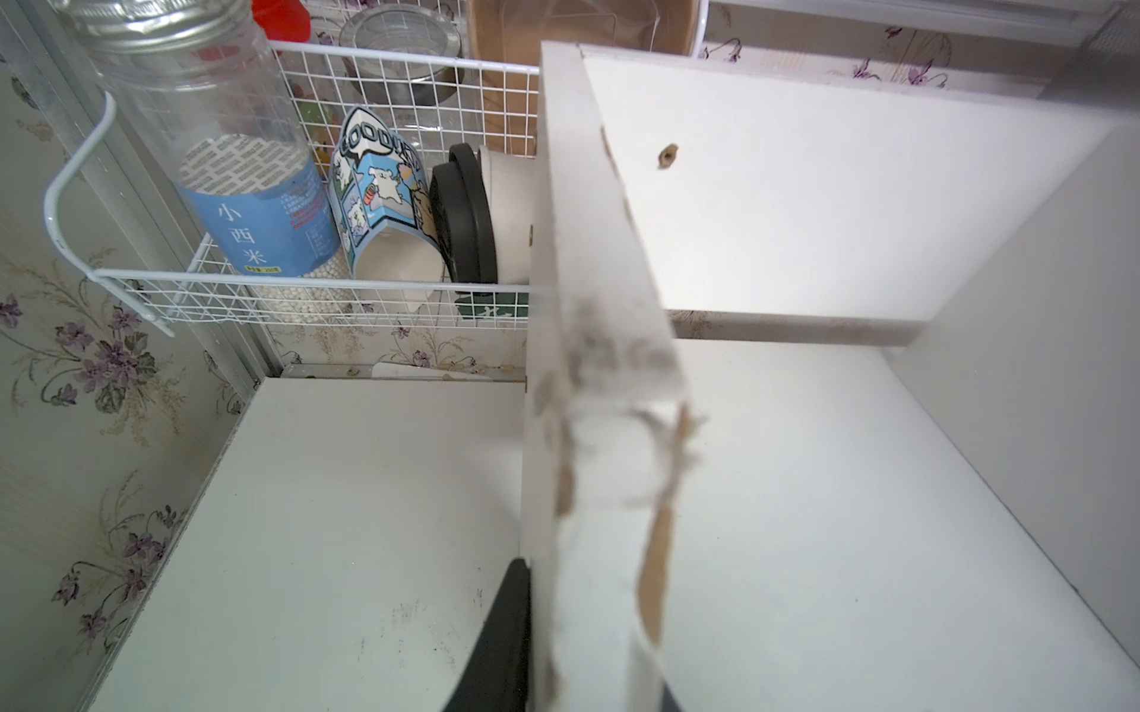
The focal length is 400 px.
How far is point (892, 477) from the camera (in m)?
0.15
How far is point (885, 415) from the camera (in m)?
0.18
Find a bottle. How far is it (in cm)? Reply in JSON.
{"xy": [184, 63], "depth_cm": 14.2}
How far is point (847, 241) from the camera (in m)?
0.15
